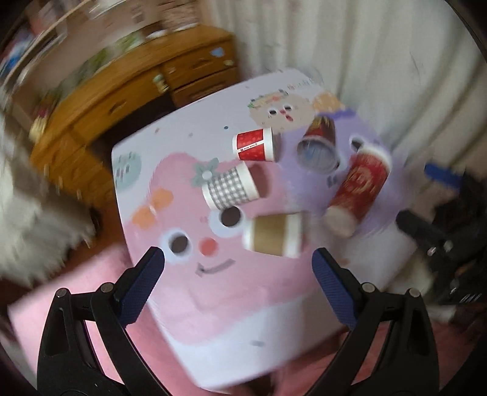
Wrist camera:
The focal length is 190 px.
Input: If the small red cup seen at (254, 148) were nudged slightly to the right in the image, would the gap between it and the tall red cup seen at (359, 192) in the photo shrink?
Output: Yes.
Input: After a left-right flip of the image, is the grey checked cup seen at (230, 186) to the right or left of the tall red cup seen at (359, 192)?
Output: Right.
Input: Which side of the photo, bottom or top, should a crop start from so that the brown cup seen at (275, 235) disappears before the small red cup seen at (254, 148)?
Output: Bottom.
